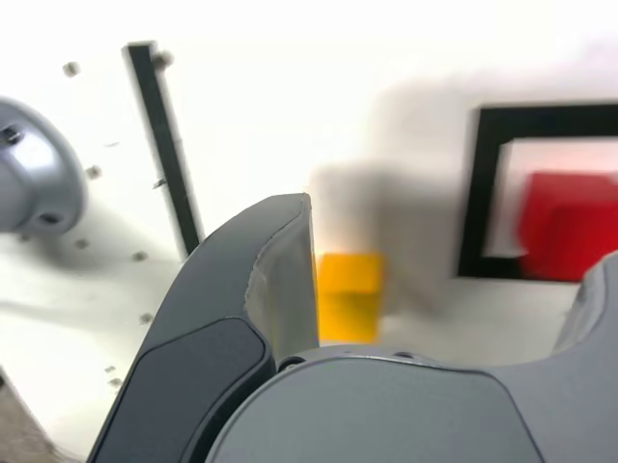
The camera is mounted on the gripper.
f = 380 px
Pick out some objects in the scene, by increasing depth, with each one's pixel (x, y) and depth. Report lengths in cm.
- red block: [568, 223], 16.8 cm
- yellow block: [350, 286], 22.0 cm

